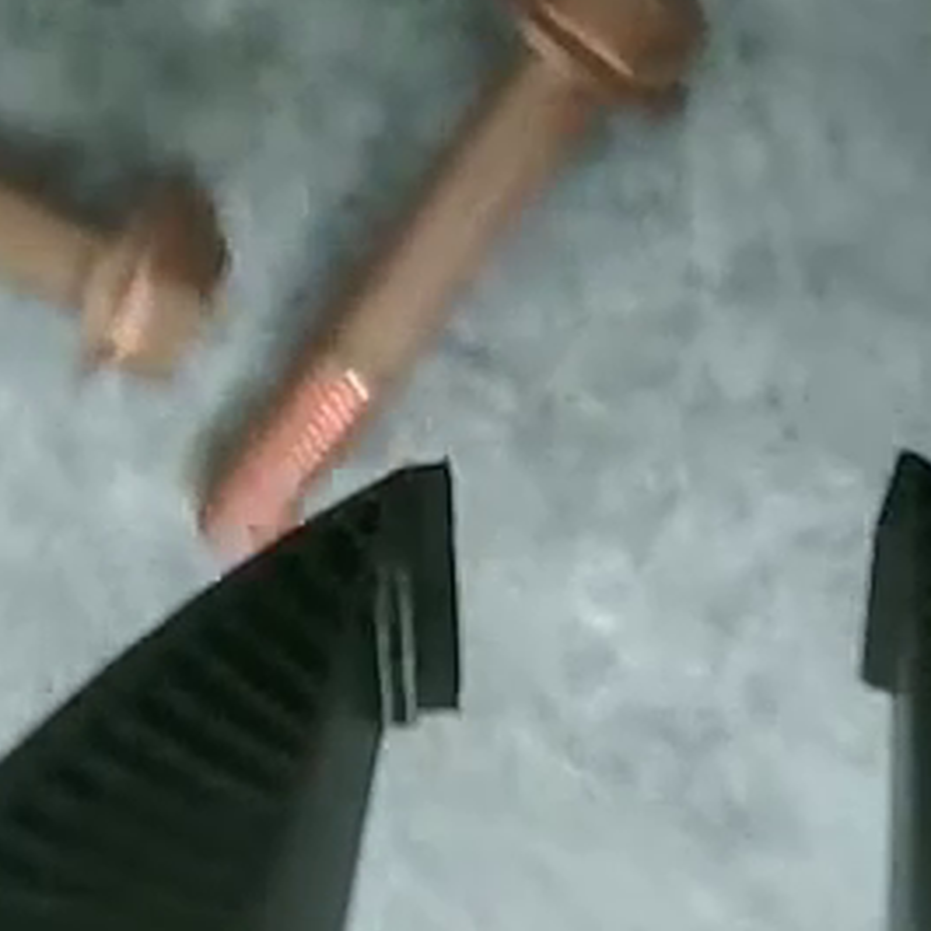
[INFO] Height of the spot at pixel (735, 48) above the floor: 0 millimeters
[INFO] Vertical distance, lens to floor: 146 millimeters
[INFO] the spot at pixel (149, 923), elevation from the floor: 84 millimeters
